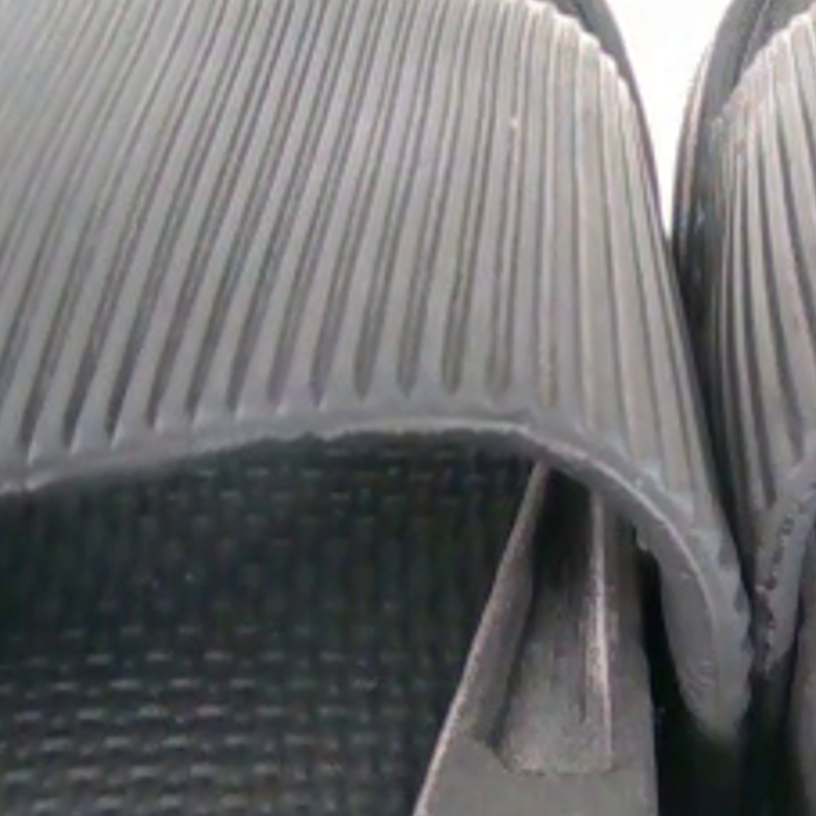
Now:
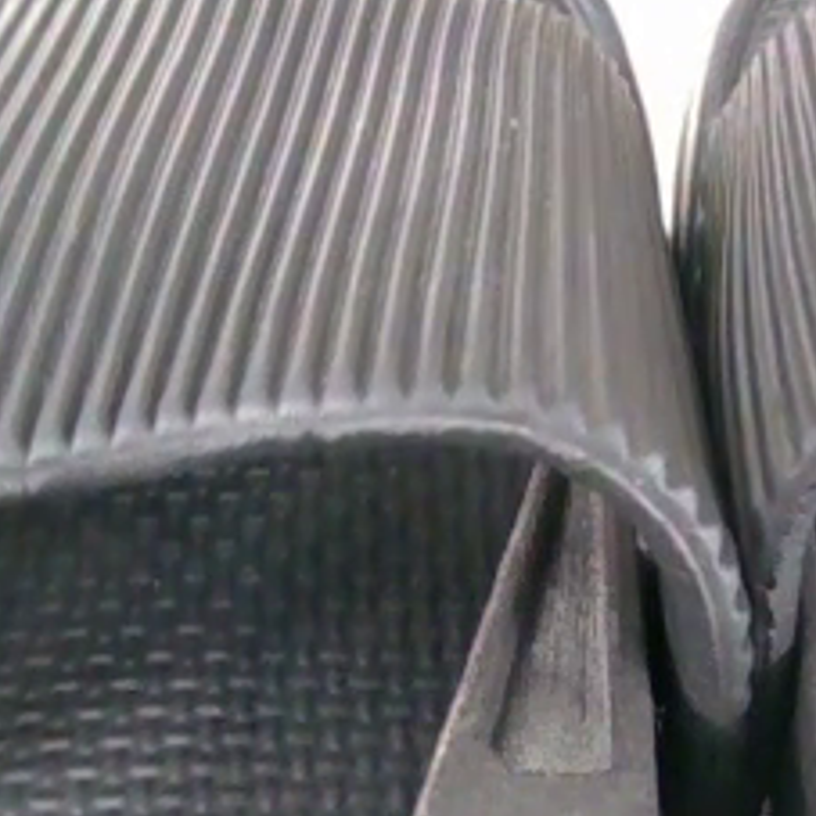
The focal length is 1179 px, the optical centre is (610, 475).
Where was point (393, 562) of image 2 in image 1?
moved
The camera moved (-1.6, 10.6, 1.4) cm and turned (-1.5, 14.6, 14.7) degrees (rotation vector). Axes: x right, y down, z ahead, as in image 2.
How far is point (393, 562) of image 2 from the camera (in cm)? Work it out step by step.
In image 1: it moved, so can't triangulate
Depth by eye ≈ 14.2 cm
